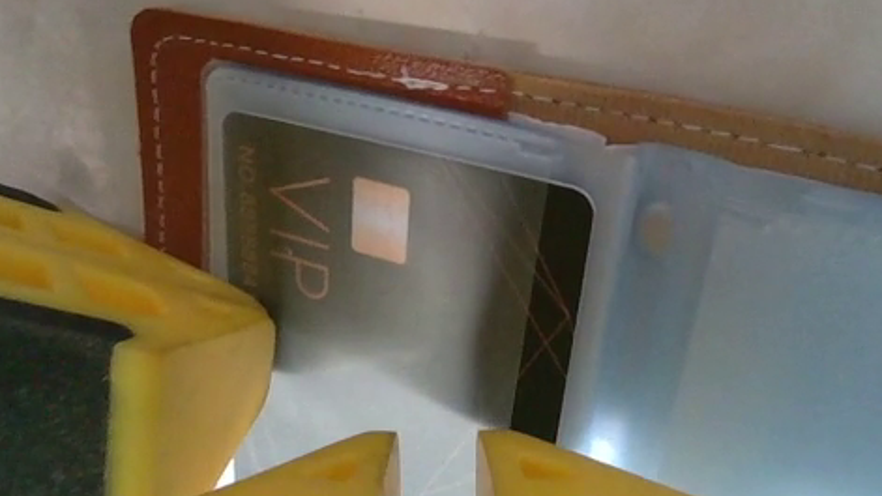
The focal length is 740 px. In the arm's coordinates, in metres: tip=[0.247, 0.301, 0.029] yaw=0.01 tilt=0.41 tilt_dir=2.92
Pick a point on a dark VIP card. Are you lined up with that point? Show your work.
Dark VIP card: pixel (427, 264)
Spot straight below the gripper: (469, 415)
Gap right in the image ≈ -0.007 m
Gap up in the image ≈ 0.022 m
Image right, in the arm's axes = (cos(yaw), sin(yaw)) = (cos(0.01), sin(0.01)) = (1.000, 0.010)
Image up, in the arm's axes = (-sin(yaw), cos(yaw)) = (-0.010, 1.000)
Move = gap right × image right + gap up × image up = -0.007 × (1.000, 0.010) + 0.022 × (-0.010, 1.000) = (-0.007, 0.022) m
New position = tip + move = (0.247, 0.301) + (-0.007, 0.022) = (0.240, 0.323) m
Distance to move = √((-0.007)² + 0.022²) = 0.023 m
Lined up (within 0.02 m)? 0.023 ≥ 0.02, so no
